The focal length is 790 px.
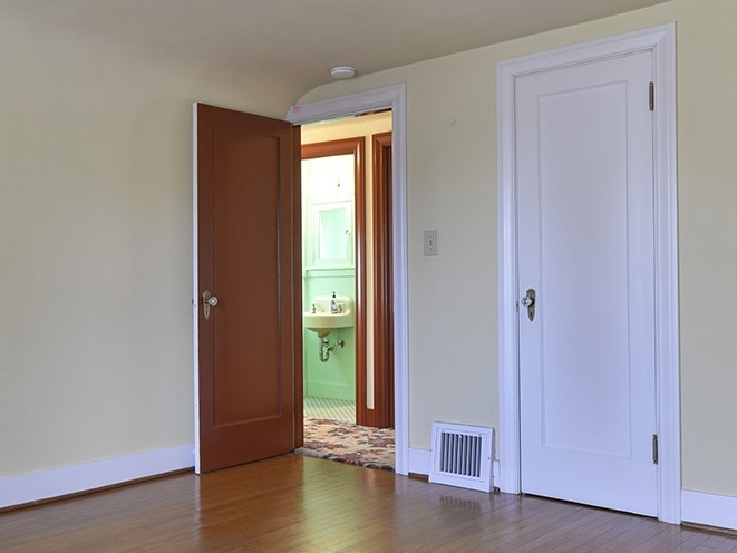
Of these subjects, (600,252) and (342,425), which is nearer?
(600,252)

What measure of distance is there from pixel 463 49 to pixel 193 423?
2.85 meters

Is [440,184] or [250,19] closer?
[250,19]

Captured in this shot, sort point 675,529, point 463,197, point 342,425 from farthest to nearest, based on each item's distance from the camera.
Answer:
point 342,425 → point 463,197 → point 675,529

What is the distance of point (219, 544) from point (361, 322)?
3.34 metres

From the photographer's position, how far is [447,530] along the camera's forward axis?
388 centimetres

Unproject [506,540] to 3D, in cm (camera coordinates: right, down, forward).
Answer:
(60, 122, 376)

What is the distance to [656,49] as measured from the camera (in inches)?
167

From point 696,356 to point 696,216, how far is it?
675 mm

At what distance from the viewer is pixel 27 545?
11.1 ft

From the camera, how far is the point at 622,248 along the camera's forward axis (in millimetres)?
4322

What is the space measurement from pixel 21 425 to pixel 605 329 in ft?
10.3

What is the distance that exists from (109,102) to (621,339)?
3135 millimetres

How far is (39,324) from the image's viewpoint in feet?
13.5

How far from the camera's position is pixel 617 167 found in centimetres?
433

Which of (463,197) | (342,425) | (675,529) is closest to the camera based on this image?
(675,529)

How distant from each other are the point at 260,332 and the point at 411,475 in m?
1.37

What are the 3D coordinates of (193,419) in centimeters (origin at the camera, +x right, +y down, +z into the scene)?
(-116, 94, 499)

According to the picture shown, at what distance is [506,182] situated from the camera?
184 inches

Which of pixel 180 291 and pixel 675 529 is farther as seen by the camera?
pixel 180 291

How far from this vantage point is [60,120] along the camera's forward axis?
13.9ft

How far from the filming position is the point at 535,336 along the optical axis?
15.0 ft

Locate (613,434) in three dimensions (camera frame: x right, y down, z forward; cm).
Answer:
(123, 83, 435)
